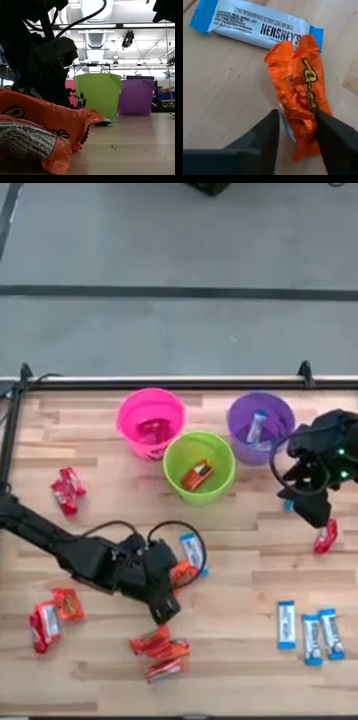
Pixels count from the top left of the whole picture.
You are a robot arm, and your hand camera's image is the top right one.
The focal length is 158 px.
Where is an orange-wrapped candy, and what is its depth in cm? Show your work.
Location: (301, 92)
Edge pixels: (287, 41), (320, 154)
Size in pixels = √((320 - 287)² + (154 - 41)²) = 118 px
Real size ≈ 7.5 cm
Distance = focal length × real size / size in pixels = 158 × 7.5 / 118 = 10.0 cm
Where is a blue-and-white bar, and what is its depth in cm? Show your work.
Location: (253, 29)
Edge pixels: (195, 10), (322, 40)
Size in pixels = √((322 - 195)² + (40 - 10)²) = 130 px
Real size ≈ 9.5 cm
Distance = focal length × real size / size in pixels = 158 × 9.5 / 130 = 11.5 cm
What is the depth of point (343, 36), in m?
0.140
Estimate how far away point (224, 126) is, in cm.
10.4
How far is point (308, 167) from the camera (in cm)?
11.0
